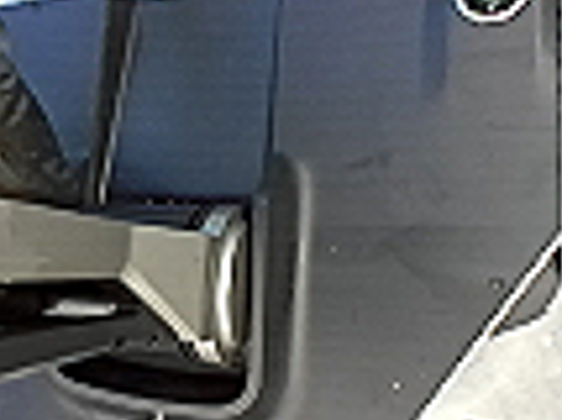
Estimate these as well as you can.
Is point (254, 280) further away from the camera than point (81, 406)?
Nope.
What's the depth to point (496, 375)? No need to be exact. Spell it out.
Sixty-three centimetres.
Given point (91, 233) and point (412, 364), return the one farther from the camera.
Point (412, 364).
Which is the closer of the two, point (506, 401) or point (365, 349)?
Point (365, 349).
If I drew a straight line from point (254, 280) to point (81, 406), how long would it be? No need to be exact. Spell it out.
Twenty-four centimetres.
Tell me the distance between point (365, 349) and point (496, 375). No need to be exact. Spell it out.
Thirty-three centimetres.
